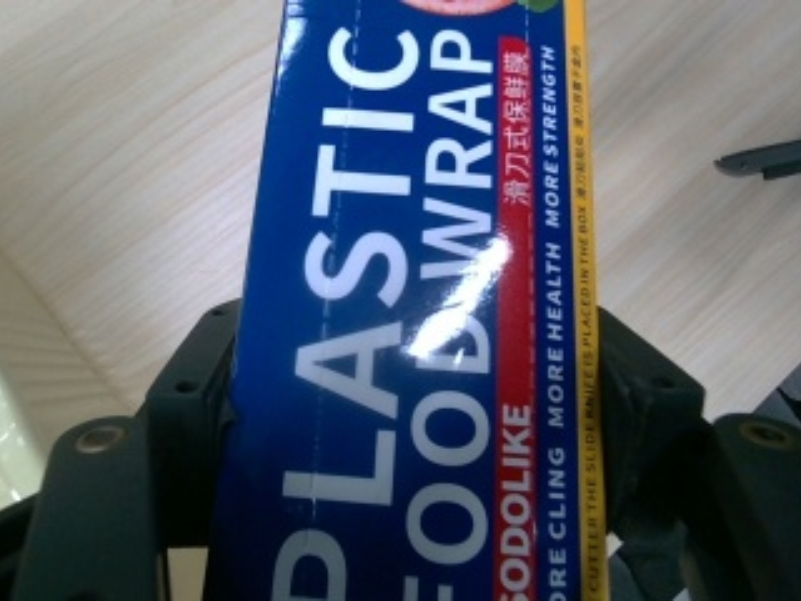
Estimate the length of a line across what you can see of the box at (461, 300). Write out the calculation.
Physical size ≈ 5.4 cm
Opposite edges: (244, 300), (594, 300)
Size in pixels = 594 - 244 = 350 px
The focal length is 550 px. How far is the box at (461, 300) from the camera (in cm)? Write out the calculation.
Distance = focal length * physical size / size in pixels = 550 * 5.4 / 350 = 8.5 cm
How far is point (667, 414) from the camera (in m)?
0.072
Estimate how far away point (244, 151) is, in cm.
31.8
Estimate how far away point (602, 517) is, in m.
0.076
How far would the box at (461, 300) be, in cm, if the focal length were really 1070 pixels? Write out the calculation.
Distance = focal length * physical size / size in pixels = 1070 * 5.4 / 350 = 16.5 cm
